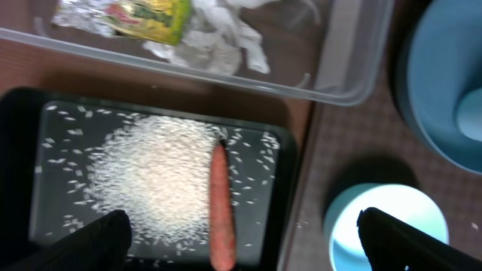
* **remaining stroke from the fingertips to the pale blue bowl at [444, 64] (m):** 0.211
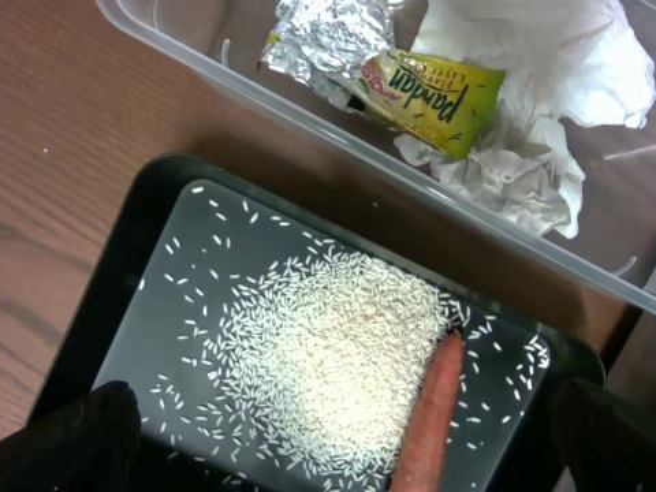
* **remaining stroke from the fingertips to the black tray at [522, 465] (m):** 0.111
